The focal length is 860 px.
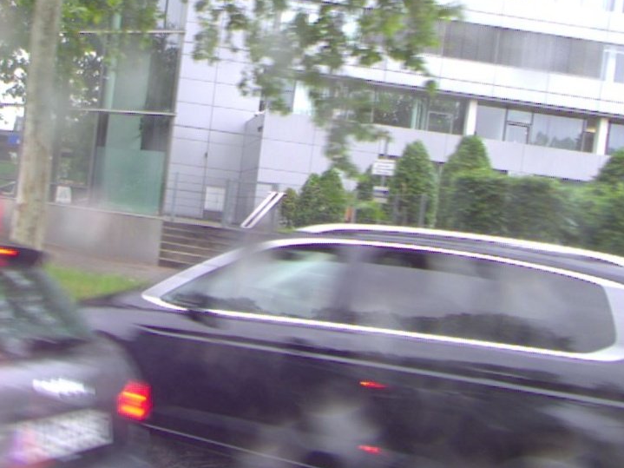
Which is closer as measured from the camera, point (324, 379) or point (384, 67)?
point (324, 379)

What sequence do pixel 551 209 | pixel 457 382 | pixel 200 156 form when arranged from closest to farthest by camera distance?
1. pixel 457 382
2. pixel 551 209
3. pixel 200 156

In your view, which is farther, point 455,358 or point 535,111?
point 535,111

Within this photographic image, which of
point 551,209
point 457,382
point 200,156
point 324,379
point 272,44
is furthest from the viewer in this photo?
point 200,156

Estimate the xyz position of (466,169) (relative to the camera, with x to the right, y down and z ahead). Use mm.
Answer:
(3249, -1328, 19174)

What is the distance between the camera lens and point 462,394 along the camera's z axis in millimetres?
4524

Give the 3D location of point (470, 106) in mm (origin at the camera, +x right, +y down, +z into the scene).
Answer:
(8414, -6704, 48420)

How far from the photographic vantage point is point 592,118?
5058cm

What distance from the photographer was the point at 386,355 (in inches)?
184

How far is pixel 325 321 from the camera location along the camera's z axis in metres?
4.89

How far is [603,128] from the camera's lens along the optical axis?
50117mm

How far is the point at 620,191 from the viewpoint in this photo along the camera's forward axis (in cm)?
1991

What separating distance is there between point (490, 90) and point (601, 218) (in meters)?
31.7

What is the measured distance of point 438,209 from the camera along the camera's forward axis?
19.6 m

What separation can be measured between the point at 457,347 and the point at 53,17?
830cm

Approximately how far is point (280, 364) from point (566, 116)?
48563mm

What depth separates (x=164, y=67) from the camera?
22883mm

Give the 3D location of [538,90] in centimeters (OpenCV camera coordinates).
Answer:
(1198, -745, 4857)

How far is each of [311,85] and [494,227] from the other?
7.88 metres

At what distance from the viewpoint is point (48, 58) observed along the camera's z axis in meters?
11.0

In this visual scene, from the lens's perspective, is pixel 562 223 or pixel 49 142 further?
pixel 562 223

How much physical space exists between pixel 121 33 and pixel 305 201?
2048 centimetres

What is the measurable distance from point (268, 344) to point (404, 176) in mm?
17643
